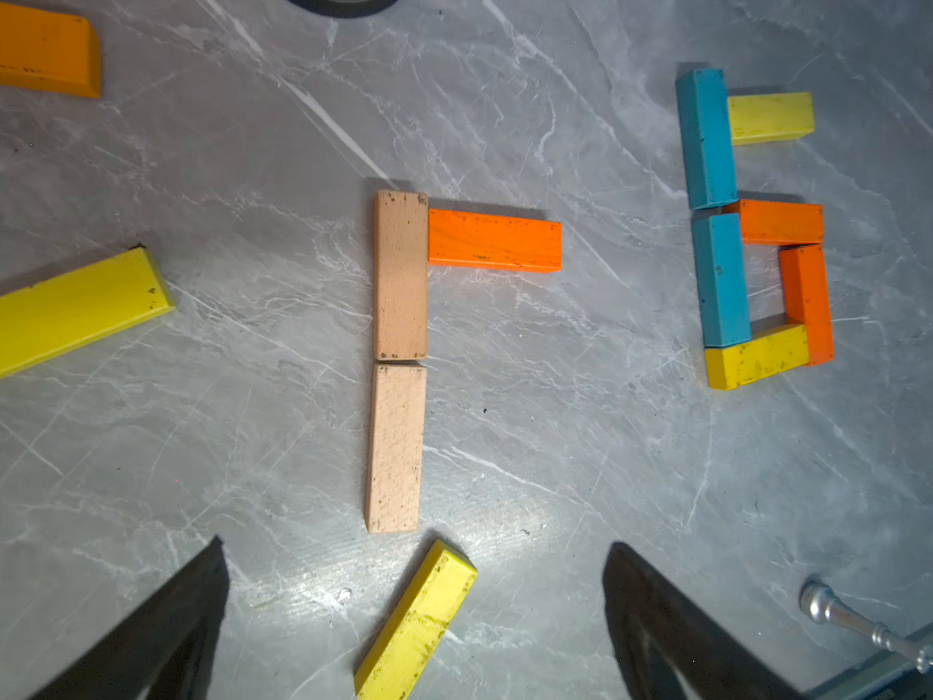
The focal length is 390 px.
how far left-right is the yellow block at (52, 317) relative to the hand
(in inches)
left: 6.6 in
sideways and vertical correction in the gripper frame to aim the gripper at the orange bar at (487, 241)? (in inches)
right: 1.6 in, then up: 1.3 in
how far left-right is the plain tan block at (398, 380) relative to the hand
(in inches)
left: 0.5 in
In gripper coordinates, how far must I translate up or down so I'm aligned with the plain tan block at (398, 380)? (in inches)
down: 1.1 in
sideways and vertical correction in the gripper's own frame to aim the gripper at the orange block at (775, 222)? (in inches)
right: 10.7 in, then up: 1.2 in
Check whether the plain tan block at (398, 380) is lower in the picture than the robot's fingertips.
no
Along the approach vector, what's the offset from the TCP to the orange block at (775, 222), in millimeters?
~241 mm
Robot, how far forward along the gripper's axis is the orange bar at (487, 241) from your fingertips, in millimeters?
~172 mm
